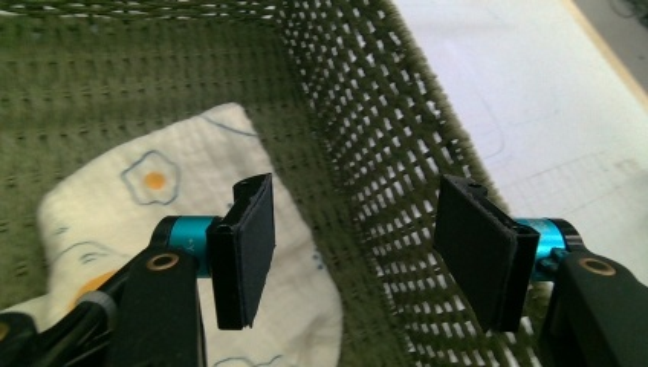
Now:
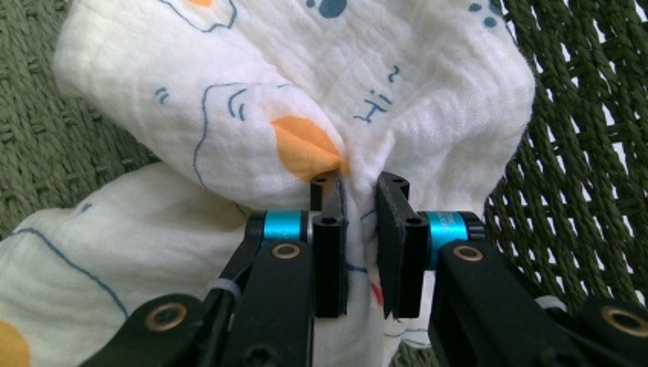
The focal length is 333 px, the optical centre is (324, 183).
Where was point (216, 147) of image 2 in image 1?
hidden
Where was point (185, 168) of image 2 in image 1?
hidden
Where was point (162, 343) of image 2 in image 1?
on the gripper
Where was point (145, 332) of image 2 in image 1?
on the gripper
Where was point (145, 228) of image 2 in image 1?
hidden
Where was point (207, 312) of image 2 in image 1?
on the gripper
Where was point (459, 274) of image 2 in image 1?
on the gripper
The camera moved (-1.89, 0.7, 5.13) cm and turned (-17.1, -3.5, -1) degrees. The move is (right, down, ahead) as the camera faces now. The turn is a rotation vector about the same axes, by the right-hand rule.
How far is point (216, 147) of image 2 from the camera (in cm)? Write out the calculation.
Same point in image 1: hidden, so can't triangulate
Depth ≈ 9.3 cm
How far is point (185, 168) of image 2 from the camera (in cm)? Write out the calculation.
Same point in image 1: hidden, so can't triangulate
Depth ≈ 9.5 cm
